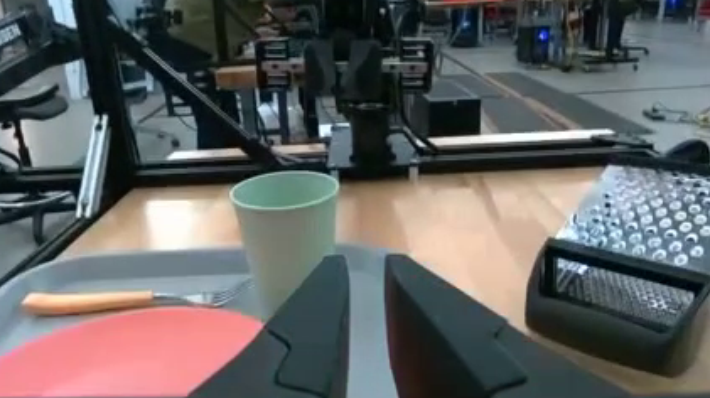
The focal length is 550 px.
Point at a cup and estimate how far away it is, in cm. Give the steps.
Position in the image: (275, 218)
Opposite edges: (245, 250), (334, 226)
Size in the image = √((334 − 245)² + (250 − 226)²) = 92 px
Physical size ≈ 6.7 cm
Distance = focal length × physical size / size in the image = 550 × 6.7 / 92 = 40.1 cm
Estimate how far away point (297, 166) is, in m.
0.775
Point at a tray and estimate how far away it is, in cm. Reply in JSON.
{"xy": [181, 272], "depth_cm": 51.1}
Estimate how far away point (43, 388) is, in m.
0.360
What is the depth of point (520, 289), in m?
0.467
